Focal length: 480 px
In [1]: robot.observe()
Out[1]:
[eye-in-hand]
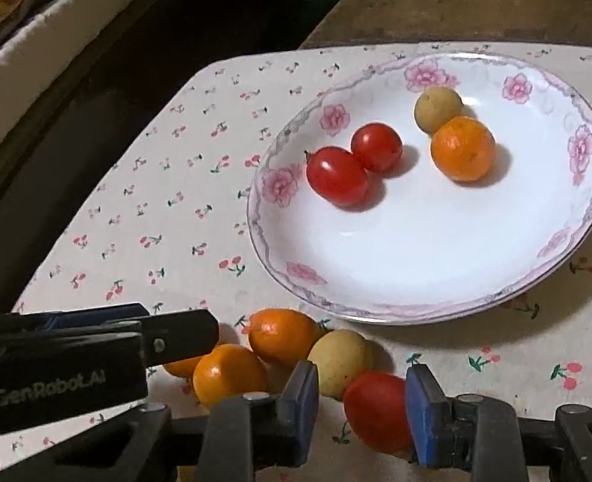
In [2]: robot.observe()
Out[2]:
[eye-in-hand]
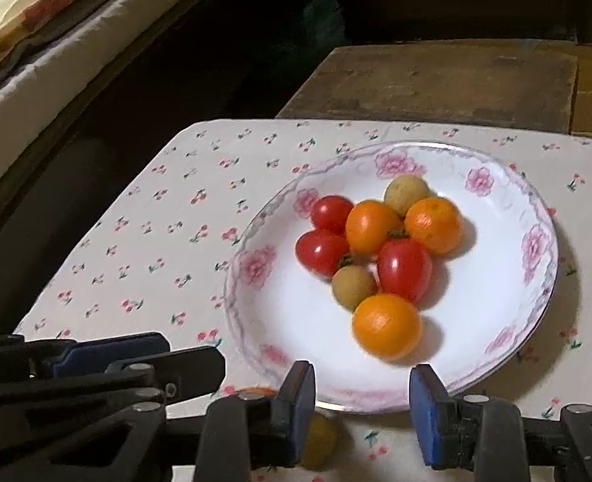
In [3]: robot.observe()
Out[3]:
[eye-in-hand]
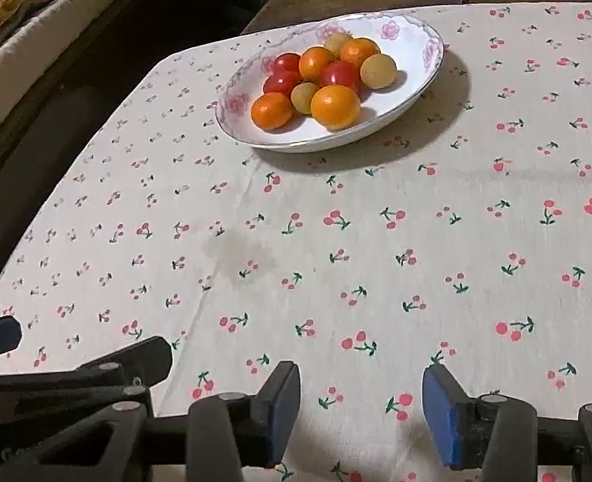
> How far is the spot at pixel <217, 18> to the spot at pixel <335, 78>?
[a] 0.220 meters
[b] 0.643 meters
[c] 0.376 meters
[b] 0.643 meters
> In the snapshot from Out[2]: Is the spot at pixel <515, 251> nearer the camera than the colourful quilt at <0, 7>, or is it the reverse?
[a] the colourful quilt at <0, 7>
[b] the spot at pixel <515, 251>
[b] the spot at pixel <515, 251>
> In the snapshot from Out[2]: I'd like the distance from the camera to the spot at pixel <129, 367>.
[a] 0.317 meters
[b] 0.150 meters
[b] 0.150 meters
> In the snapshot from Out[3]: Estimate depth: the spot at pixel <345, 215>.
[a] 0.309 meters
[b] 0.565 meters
[a] 0.309 meters
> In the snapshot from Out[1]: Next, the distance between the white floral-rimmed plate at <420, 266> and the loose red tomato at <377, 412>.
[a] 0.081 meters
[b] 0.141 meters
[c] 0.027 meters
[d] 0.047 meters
[a] 0.081 meters
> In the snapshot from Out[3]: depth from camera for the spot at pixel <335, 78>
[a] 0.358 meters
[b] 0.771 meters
[a] 0.358 meters
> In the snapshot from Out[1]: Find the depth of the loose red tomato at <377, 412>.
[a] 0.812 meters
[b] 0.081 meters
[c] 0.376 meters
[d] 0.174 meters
[d] 0.174 meters
